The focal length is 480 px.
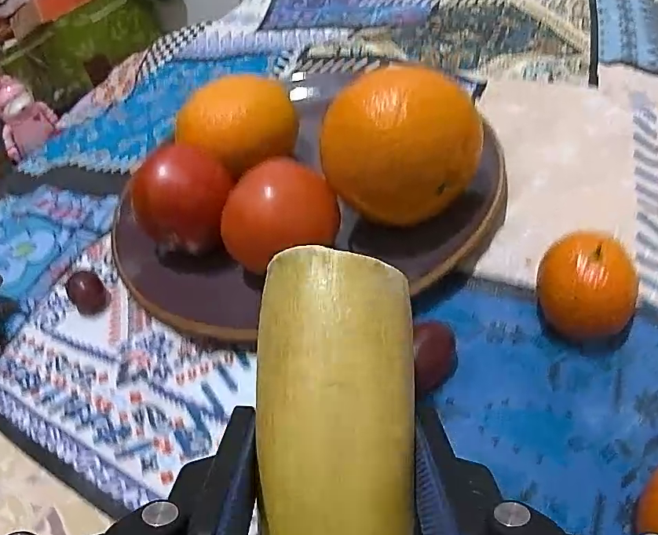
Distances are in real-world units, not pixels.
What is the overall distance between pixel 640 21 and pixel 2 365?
1.784 ft

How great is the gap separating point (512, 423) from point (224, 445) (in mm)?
93

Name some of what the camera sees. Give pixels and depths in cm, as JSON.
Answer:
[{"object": "brown plate", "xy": [188, 296], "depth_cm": 20.0}]

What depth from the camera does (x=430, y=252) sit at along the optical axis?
0.19 meters

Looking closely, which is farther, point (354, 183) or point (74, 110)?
point (74, 110)

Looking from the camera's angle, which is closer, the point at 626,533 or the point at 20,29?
the point at 626,533

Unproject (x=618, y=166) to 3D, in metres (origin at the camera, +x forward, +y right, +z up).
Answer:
(0.196, 0.135, 0.050)

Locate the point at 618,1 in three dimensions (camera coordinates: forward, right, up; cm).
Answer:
(35.6, 27.6, 26.3)

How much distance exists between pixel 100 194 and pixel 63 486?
206 mm

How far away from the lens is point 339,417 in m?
0.10

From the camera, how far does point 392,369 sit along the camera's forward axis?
104mm

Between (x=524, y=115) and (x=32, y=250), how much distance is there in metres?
0.30

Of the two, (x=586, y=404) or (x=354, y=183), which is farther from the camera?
(x=354, y=183)

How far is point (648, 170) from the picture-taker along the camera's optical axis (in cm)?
18.7

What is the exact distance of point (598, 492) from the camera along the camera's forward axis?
0.392 ft

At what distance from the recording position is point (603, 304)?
139 millimetres

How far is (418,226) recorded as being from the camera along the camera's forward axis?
20.3 cm

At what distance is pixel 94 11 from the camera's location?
4.248ft
